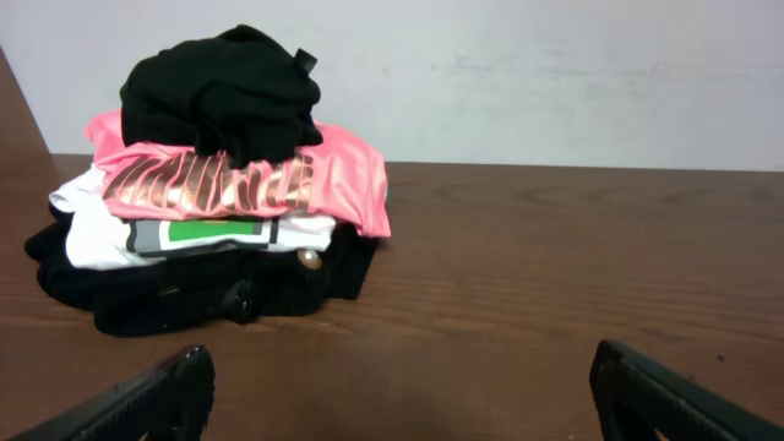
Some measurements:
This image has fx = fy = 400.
Query: Should you shift left or right to be lined up with the black garment @ (218,96)?
Result: left
Query: What's the gripper-frame vertical offset between the gripper's line and the black garment @ (218,96)?
Result: 0.026 m up
Query: How far ahead, along the approach direction, is the black garment @ (218,96) from the gripper fingers?
Result: 0.232 m
